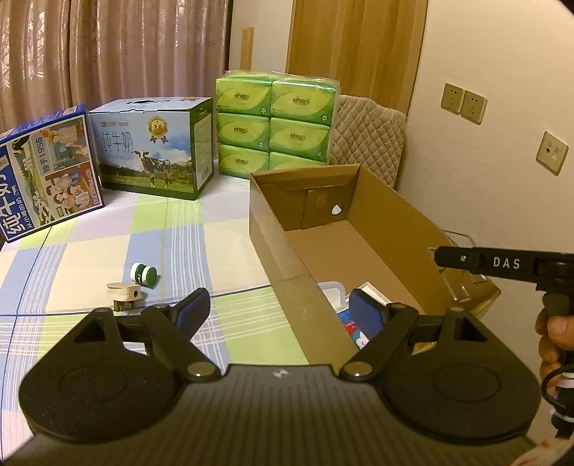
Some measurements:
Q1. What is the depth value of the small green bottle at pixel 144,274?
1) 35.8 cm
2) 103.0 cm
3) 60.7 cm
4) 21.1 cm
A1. 1

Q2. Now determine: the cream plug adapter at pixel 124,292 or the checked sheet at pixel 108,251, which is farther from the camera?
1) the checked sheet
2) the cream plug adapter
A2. 1

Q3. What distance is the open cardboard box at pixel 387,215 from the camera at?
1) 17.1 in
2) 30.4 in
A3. 1

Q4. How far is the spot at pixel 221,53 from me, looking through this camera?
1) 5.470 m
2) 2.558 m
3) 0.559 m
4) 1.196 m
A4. 4

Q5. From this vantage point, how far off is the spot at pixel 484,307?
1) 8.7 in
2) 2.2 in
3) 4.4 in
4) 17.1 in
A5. 1

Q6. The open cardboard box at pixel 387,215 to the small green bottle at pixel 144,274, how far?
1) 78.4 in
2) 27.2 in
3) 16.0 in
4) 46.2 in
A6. 3

